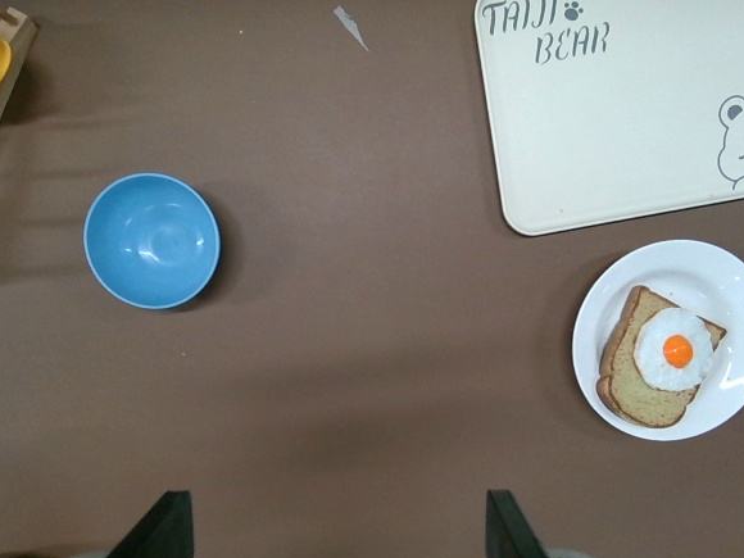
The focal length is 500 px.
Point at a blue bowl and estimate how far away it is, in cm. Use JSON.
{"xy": [150, 231], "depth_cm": 53.4}
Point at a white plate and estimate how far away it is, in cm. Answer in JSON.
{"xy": [697, 275], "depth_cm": 54.1}
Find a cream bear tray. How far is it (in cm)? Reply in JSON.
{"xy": [631, 109], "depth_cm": 53.5}
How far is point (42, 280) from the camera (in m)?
0.547
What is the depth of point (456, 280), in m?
0.555
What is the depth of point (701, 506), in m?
0.594
